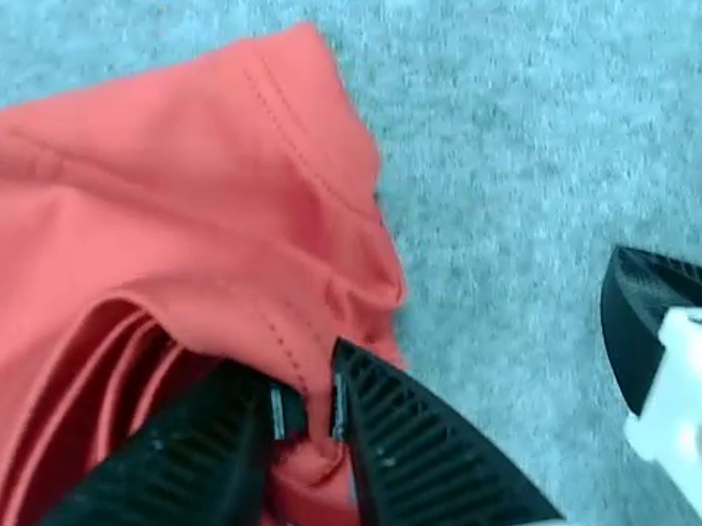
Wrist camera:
In camera coordinates, the surface at (224, 115) has a depth of 197 mm.
The surface at (670, 132) is at a depth of 285 mm.
distance from the surface at (257, 356) to the surface at (222, 178) is roughly 86 mm
The z-distance from the camera to the surface at (257, 356) is 121 mm.
The surface at (447, 287) appears at a camera distance of 237 mm.
Measured in 3D, the distance from the surface at (447, 287) to the surface at (200, 161) is 98 mm.
From the camera's viewpoint, the farther of the surface at (200, 161) and the surface at (482, 229) is the surface at (482, 229).
The distance from the surface at (670, 132) to the surface at (482, 229) is 104 mm.
